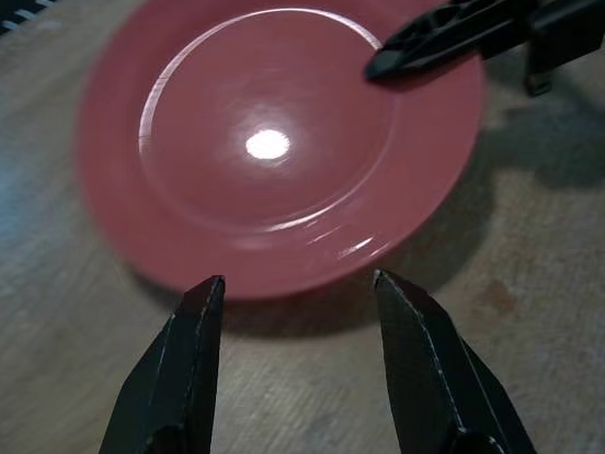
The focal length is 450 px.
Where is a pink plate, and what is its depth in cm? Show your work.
Pixel: (243, 157)
Edge pixels: (78, 133), (476, 133)
Size in pixels = 476 - 78 = 398 px
True size ≈ 20.9 cm
Depth = focal length * true size / size in pixels = 450 * 20.9 / 398 = 23.6 cm
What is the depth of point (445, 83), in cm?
21.3
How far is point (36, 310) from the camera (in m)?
0.24
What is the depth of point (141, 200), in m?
0.23
